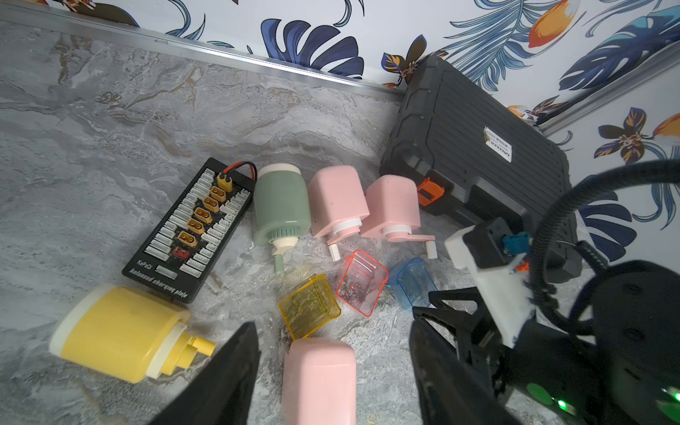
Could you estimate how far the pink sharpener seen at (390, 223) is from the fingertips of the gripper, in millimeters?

From the end effector fingertips to the pink sharpener seen at (390, 223) it is 204 millimeters.

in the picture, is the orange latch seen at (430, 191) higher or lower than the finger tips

The orange latch seen at (430, 191) is higher in the picture.

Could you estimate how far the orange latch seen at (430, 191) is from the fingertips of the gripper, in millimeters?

From the end effector fingertips to the orange latch seen at (430, 191) it is 301 millimeters.

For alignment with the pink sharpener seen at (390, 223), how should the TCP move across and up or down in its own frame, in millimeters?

Aligning the claw with the pink sharpener seen at (390, 223) in the gripper's frame takes 67 millimeters to the right and 64 millimeters down.

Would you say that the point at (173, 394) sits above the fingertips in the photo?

No.

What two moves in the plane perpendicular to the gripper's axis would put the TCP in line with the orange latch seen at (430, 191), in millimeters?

The alignment correction needed for the orange latch seen at (430, 191) in the gripper's own frame is 142 millimeters to the right and 59 millimeters down.

